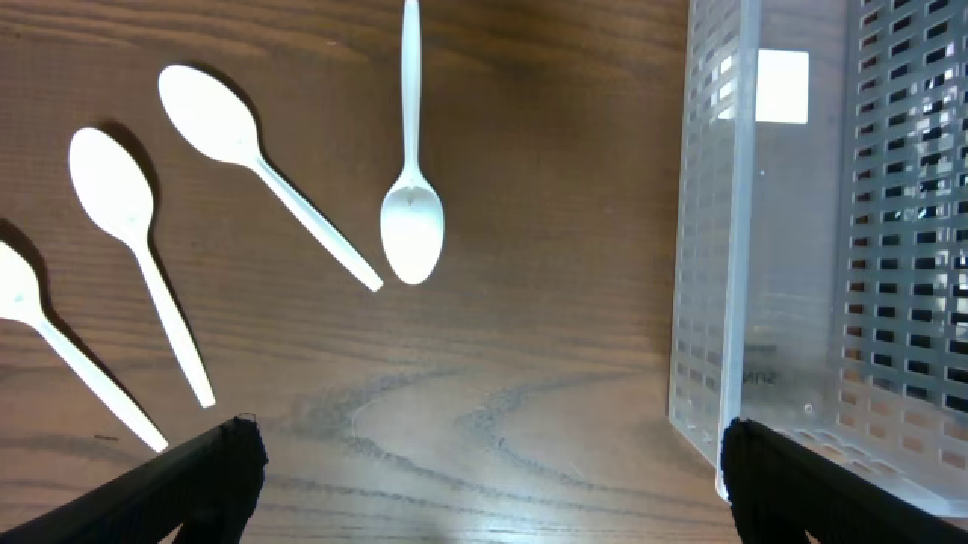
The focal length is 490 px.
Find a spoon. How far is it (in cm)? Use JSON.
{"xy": [214, 120], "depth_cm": 28.3}
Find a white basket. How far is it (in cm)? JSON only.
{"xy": [822, 315], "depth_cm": 30.7}
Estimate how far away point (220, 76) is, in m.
0.288
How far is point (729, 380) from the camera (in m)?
0.217
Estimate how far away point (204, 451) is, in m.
0.078
